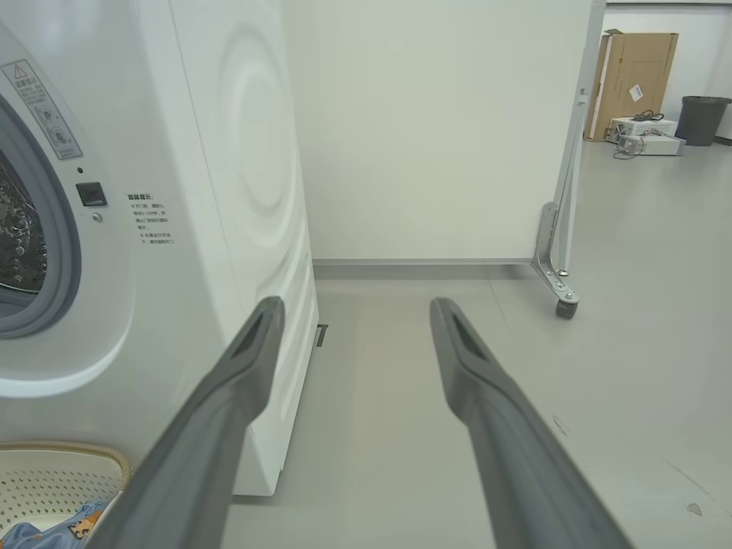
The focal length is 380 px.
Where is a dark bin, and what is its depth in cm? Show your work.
Pixel: (703, 109)
Endpoints: (680, 116), (719, 123)
Span in pixels = √((719 - 680)² + (123 - 116)²) = 40 px
True span ≈ 25.8 cm
Distance = focal length · true span / span in pixels = 380 · 25.8 / 40 = 245.1 cm
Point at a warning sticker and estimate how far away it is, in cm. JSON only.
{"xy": [18, 71], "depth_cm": 28.4}
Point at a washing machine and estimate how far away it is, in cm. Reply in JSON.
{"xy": [83, 229], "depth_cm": 35.1}
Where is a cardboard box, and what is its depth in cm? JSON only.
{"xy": [635, 59], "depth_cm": 278.5}
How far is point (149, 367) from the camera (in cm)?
41.3
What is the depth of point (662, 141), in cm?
259.7
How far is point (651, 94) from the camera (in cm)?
290.3
